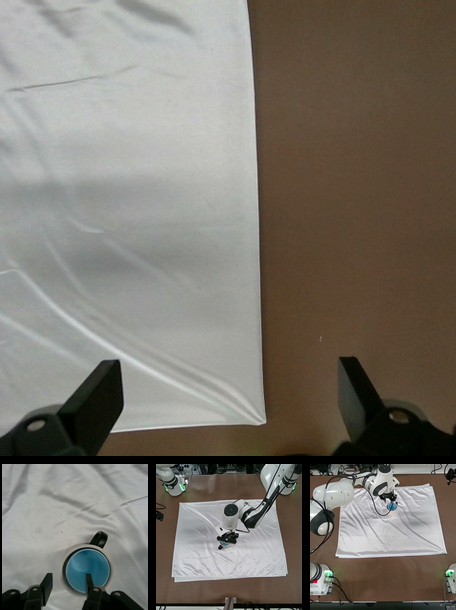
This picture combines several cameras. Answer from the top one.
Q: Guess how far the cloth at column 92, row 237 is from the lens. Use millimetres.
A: 531 millimetres
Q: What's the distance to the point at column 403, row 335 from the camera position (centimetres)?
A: 56.0 centimetres
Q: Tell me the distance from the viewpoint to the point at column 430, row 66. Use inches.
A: 18.0 inches
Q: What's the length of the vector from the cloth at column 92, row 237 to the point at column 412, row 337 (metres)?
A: 0.508 metres
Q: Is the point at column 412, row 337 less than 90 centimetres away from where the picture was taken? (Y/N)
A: Y
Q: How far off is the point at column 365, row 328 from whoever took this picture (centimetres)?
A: 55.9 centimetres
